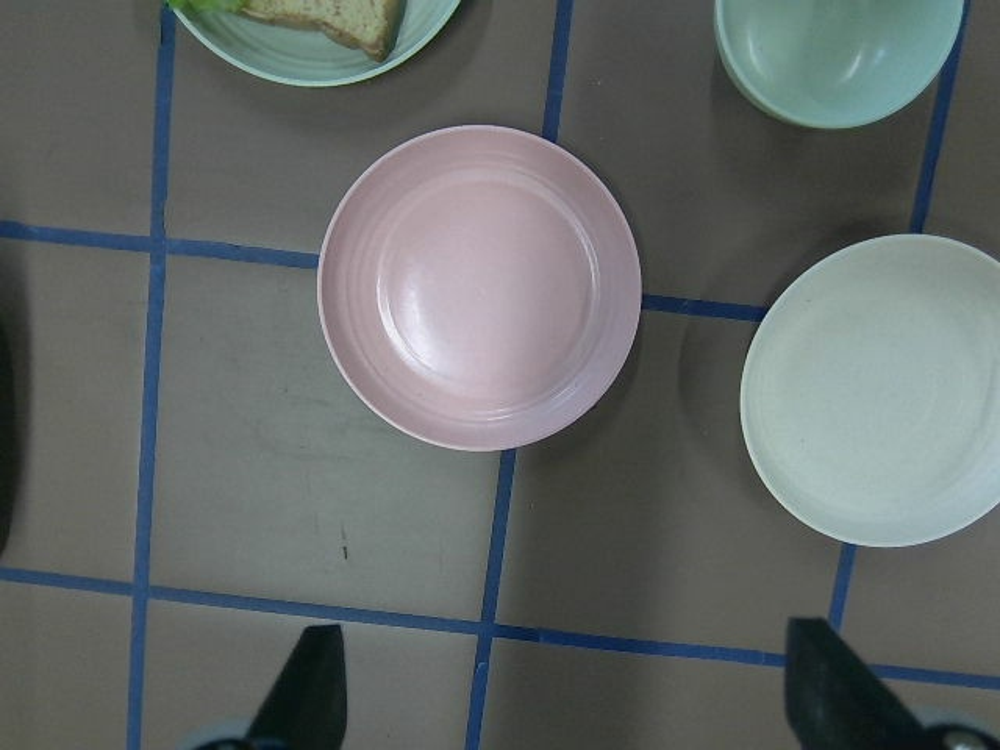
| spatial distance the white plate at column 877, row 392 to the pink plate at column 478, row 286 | 27.2 cm. |
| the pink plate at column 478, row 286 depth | 47.3 cm. |
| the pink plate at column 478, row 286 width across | 20.4 cm. |
